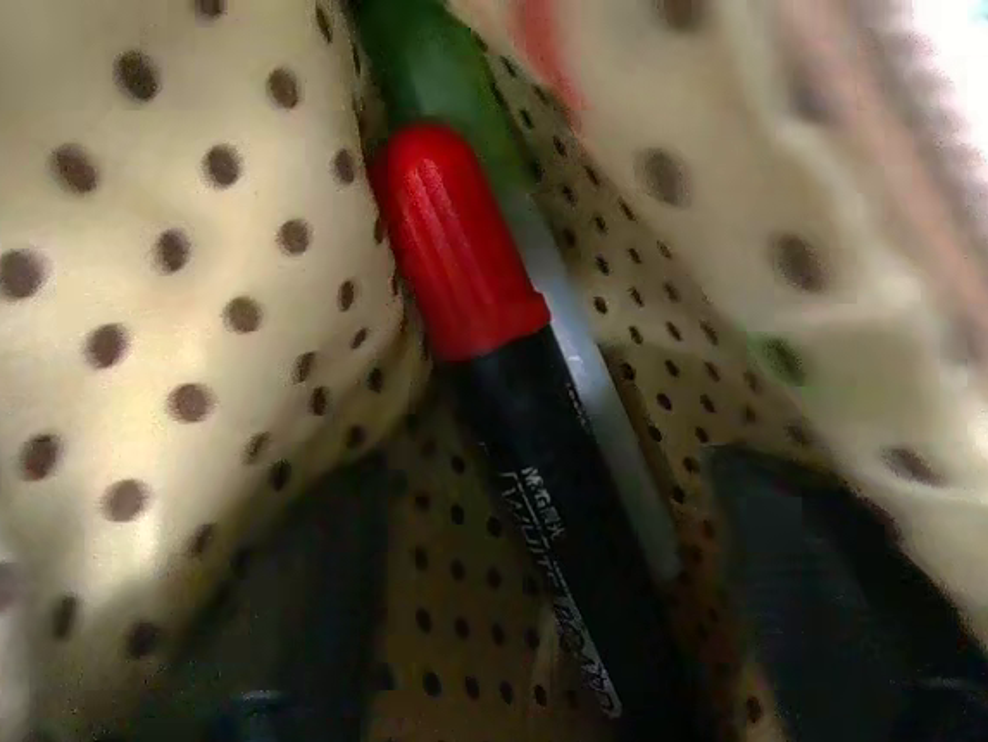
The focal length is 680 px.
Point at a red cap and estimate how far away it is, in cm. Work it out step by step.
Location: (459, 259)
Endpoints: (405, 130), (497, 346)
Span in pixels = sqrt((497 - 405)**2 + (346 - 130)**2) = 235 px
Actual span ~ 3.4 cm
Depth = focal length * actual span / span in pixels = 680 * 3.4 / 235 = 9.8 cm
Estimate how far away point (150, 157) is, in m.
0.064
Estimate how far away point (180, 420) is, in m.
0.069
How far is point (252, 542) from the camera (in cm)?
7.9
